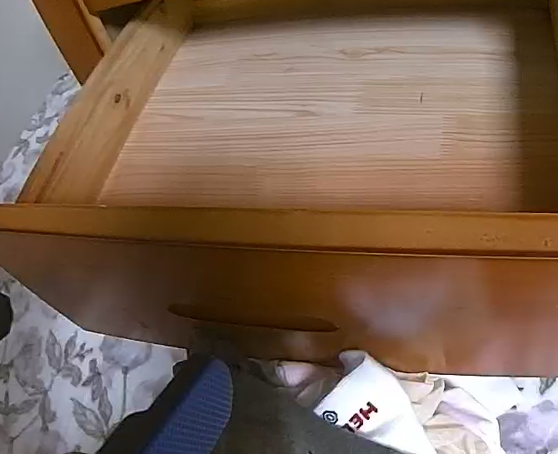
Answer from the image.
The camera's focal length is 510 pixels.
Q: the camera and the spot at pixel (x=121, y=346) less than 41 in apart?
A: Yes
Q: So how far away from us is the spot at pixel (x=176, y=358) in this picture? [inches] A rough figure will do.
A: Roughly 19 in
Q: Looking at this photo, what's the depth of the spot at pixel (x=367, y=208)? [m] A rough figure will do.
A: Roughly 0.31 m
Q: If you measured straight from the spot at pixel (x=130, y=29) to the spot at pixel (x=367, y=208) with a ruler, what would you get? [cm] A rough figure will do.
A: Roughly 26 cm
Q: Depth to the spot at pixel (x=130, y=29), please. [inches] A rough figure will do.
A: Roughly 16 in
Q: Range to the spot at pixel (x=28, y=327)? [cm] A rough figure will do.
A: Roughly 59 cm
